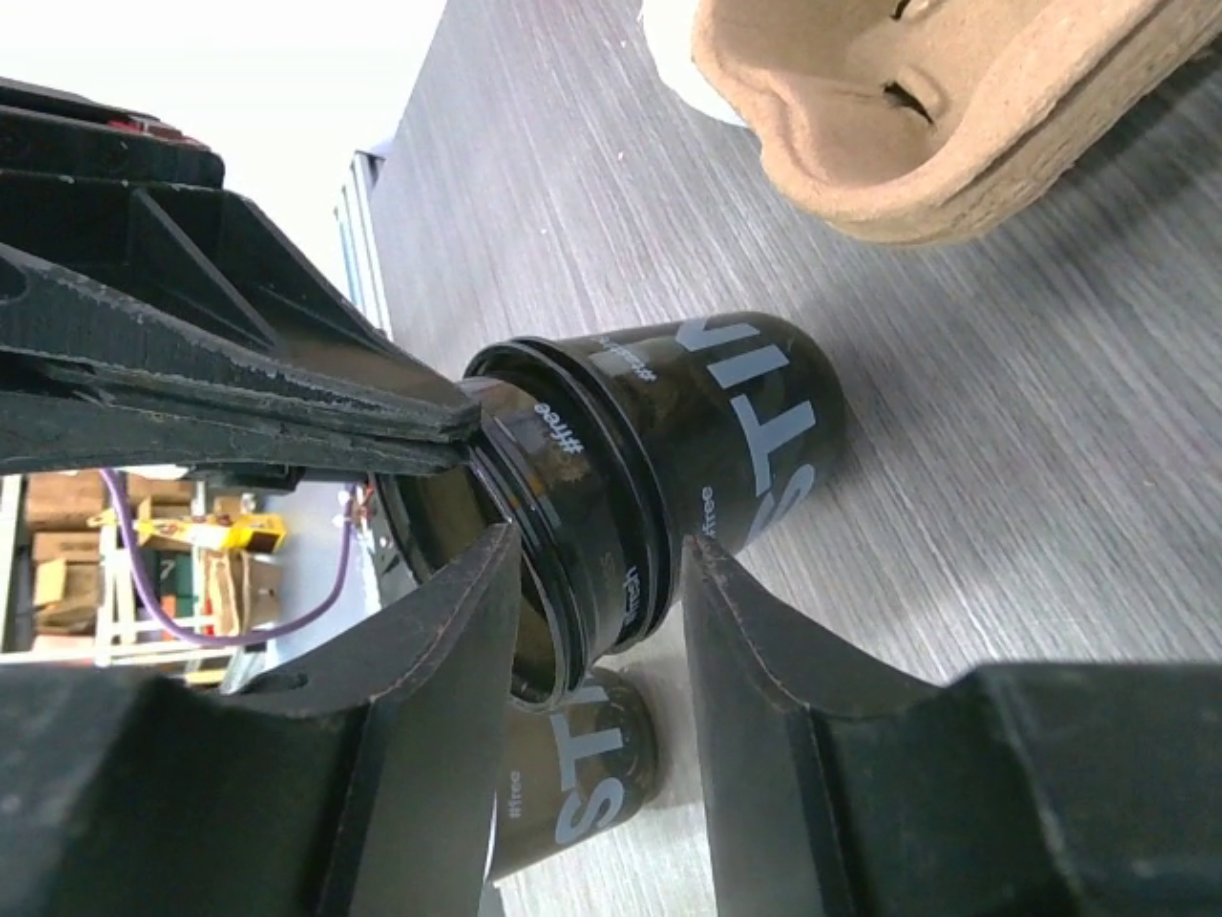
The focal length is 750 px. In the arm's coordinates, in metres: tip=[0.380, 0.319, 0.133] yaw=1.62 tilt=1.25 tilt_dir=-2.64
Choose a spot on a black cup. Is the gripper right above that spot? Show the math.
Black cup: at (634, 440)
Going straight down, the gripper lands at: (923, 555)
Offset right in the image ~ -0.007 m
Offset up in the image ~ 0.024 m
Image right, in the arm's axes = (cos(yaw), sin(yaw)) = (cos(1.62), sin(1.62)) = (-0.049, 0.999)
Image up, in the arm's axes = (-sin(yaw), cos(yaw)) = (-0.999, -0.049)
Move = offset right * image right + offset up * image up = -0.007 * (-0.049, 0.999) + 0.024 * (-0.999, -0.049) = (-0.024, -0.008) m
New position = tip + move = (0.380, 0.319) + (-0.024, -0.008) = (0.356, 0.311) m
Distance to move = sqrt((-0.024)**2 + (-0.008)**2) = 0.025 m
Lined up (within 0.02 m)? 0.025 >= 0.02, so no
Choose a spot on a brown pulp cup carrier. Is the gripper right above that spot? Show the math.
Brown pulp cup carrier: at (913, 123)
Going straight down, the gripper lands at: (923, 555)
Offset right in the image ~ 0.029 m
Offset up in the image ~ 0.108 m
Image right, in the arm's axes = (cos(yaw), sin(yaw)) = (cos(1.62), sin(1.62)) = (-0.049, 0.999)
Image up, in the arm's axes = (-sin(yaw), cos(yaw)) = (-0.999, -0.049)
Move = offset right * image right + offset up * image up = 0.029 * (-0.049, 0.999) + 0.108 * (-0.999, -0.049) = (-0.109, 0.024) m
New position = tip + move = (0.380, 0.319) + (-0.109, 0.024) = (0.271, 0.343) m
Distance to move = sqrt((-0.109)**2 + 0.024**2) = 0.112 m
Lined up (within 0.02 m)? 0.112 >= 0.02, so no
